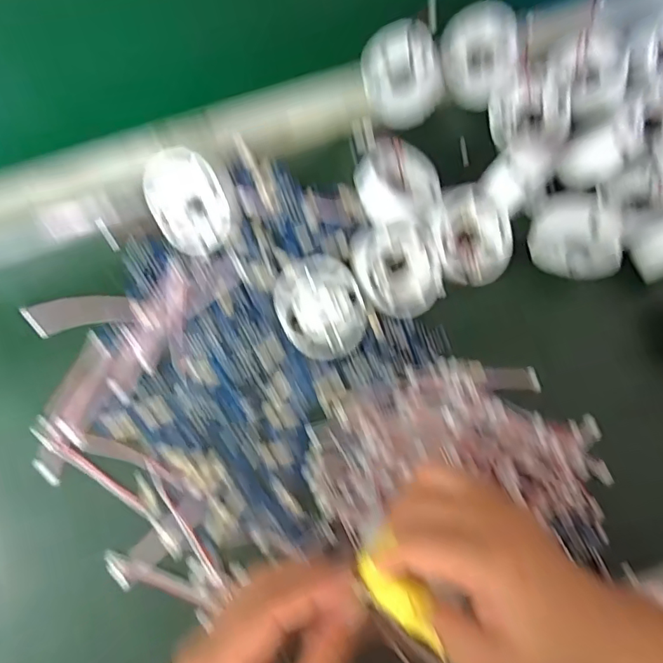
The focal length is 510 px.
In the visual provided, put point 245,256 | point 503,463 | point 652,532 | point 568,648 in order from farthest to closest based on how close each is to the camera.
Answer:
point 652,532
point 245,256
point 503,463
point 568,648

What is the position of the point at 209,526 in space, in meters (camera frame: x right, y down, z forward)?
(-0.074, 0.117, 0.313)

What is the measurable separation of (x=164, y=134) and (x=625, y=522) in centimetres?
47.2

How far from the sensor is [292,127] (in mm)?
387

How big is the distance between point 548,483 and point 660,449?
138 millimetres

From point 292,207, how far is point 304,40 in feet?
1.788

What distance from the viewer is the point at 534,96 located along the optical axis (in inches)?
14.28

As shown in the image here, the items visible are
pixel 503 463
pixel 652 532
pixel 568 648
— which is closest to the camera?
pixel 568 648

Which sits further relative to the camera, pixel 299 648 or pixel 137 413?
pixel 137 413

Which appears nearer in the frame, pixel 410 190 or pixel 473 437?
pixel 473 437

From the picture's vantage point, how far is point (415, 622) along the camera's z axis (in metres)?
0.236

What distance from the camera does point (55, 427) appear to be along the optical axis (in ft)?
1.063

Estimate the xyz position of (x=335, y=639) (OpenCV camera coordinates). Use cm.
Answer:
(0.2, 13.9, 23.7)

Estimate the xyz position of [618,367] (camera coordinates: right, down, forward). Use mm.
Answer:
(228, 28, 411)

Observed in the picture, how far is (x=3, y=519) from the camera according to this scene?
360 millimetres

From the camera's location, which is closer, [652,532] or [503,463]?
[503,463]

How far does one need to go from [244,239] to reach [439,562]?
234 mm

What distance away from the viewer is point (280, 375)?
0.337 metres

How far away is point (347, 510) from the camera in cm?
31.6

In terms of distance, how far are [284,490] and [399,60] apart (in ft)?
1.028

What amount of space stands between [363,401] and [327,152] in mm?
190

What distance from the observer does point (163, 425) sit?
33.1cm

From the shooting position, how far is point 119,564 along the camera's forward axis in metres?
0.309
